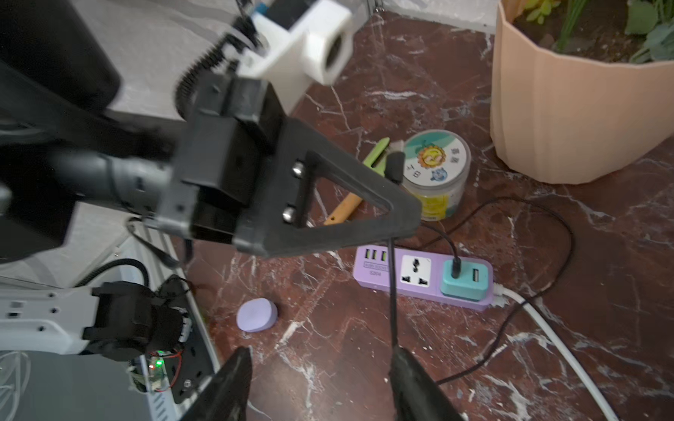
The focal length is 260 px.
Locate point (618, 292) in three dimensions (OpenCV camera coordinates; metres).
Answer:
(0.293, 0.080, 0.290)

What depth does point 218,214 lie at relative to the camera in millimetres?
107

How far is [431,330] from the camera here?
322mm

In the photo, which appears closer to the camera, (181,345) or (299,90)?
(299,90)

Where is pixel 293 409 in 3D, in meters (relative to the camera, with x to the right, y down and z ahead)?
(-0.058, 0.240, 0.326)

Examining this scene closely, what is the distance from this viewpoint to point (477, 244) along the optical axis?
34.9 centimetres

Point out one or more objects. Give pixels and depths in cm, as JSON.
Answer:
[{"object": "teal charger", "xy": [464, 279], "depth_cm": 26.5}, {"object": "bluetooth headset", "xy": [257, 315], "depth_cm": 36.7}, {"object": "purple power strip", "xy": [420, 276], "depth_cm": 32.3}, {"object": "round jar", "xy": [435, 168], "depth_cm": 31.5}]

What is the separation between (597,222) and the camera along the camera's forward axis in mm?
322

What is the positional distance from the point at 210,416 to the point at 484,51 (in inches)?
23.83

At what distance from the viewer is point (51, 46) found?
3.48 inches

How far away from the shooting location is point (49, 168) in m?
0.127

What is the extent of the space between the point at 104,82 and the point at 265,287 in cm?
34.8

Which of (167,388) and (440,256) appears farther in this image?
(167,388)

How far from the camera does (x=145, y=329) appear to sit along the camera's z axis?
1.086 ft

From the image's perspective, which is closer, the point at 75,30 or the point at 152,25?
the point at 75,30

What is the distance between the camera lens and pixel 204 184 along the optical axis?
0.301ft

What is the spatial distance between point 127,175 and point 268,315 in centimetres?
28.8

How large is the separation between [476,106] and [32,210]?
1.725 feet
